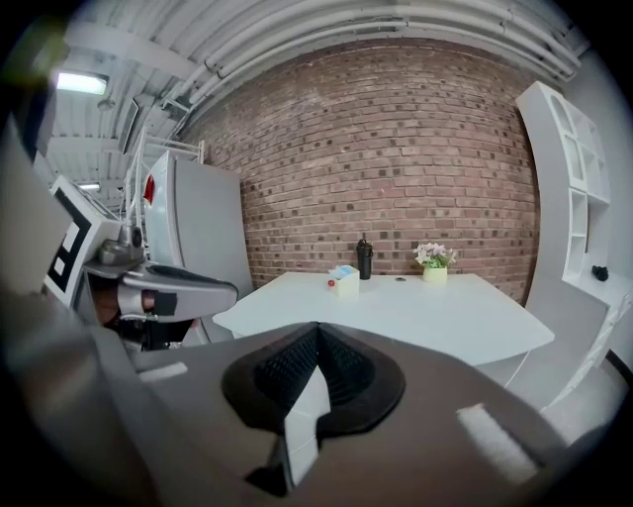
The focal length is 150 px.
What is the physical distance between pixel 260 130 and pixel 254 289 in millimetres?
1281

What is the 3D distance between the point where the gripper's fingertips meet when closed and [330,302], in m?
0.509

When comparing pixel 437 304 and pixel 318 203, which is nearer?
pixel 437 304

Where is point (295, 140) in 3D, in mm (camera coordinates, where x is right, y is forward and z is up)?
(-155, 828, 728)

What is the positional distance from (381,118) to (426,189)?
0.481 metres

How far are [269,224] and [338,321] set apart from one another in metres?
0.817

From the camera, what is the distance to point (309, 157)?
0.829m

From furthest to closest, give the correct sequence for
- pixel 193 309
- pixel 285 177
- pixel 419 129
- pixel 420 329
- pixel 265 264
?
pixel 265 264 > pixel 285 177 > pixel 419 129 > pixel 420 329 > pixel 193 309

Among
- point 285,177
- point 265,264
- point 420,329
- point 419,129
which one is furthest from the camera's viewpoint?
point 265,264

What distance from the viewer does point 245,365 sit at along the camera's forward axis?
0.156 feet

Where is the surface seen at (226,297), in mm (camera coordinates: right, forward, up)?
(-85, 122, -42)

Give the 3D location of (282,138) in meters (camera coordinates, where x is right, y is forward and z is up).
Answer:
(-0.249, 0.851, 0.774)

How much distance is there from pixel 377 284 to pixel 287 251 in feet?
2.037

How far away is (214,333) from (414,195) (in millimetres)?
1417

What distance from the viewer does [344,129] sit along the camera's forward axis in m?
0.722

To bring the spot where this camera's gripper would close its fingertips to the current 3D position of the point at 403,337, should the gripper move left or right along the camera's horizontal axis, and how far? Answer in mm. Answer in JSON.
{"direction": "right", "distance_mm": 243}

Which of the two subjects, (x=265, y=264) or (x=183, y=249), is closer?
(x=183, y=249)

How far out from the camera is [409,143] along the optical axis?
62.9 centimetres

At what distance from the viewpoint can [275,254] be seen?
1059mm

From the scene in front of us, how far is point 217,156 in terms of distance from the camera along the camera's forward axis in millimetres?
1073

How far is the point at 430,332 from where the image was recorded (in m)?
0.345

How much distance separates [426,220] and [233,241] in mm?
1204

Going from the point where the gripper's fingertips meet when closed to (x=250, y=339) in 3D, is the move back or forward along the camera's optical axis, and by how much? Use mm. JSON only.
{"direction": "back", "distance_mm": 36}

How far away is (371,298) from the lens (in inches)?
23.07

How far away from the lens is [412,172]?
2.183 ft

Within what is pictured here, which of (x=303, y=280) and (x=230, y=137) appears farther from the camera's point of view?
(x=230, y=137)

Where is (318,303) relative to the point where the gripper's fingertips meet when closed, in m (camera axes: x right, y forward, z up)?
(0.006, 0.482, -0.155)
